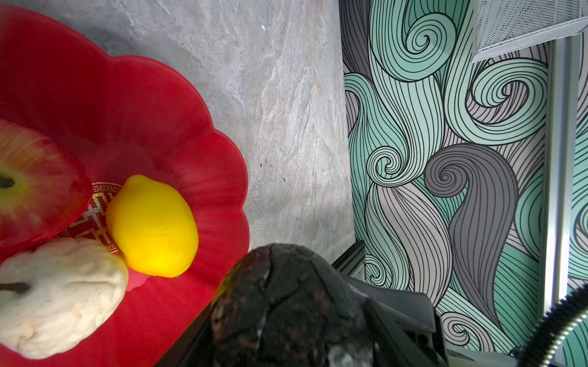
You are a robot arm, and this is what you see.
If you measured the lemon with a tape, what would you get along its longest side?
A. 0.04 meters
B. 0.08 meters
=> B. 0.08 meters
